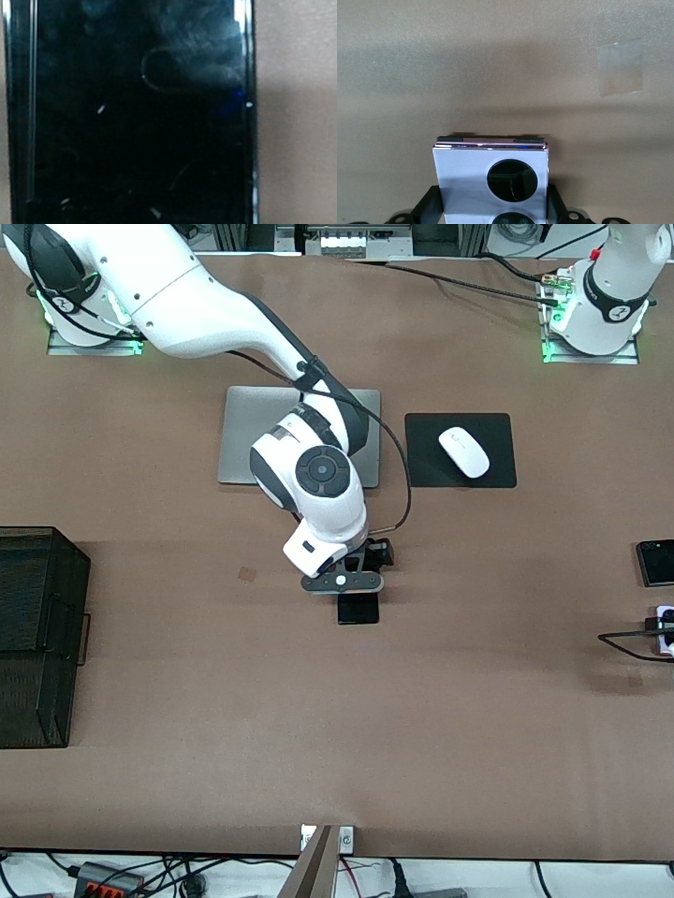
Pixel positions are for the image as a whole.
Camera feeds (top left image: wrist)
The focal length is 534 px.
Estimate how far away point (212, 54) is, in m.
0.134
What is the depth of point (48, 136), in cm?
14.3
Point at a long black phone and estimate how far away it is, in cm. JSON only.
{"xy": [129, 182], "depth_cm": 14.0}
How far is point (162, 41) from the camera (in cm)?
13.6
